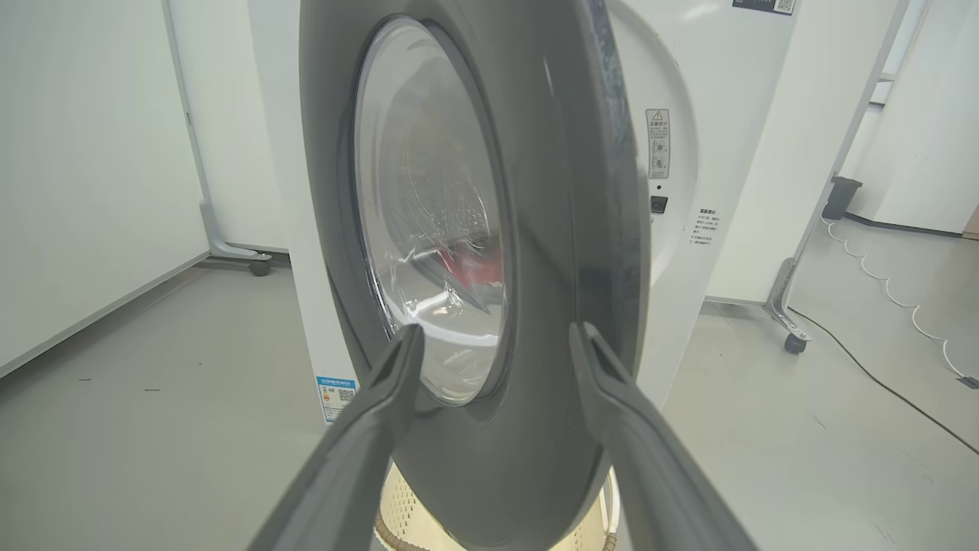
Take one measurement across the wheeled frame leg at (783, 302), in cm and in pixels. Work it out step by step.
Real size ≈ 24.1 cm
Endpoints: (778, 273), (792, 353)
Size in pixels = √((792 - 778)² + (353 - 273)²) = 81 px
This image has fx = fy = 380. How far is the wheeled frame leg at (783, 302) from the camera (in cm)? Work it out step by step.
Depth = focal length · real size / size in pixels = 380 · 24.1 / 81 = 113.1 cm
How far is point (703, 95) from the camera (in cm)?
38.5
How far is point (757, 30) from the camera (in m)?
0.35
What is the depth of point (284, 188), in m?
0.45
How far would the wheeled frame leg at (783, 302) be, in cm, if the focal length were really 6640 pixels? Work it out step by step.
Depth = focal length · real size / size in pixels = 6640 · 24.1 / 81 = 1975.6 cm
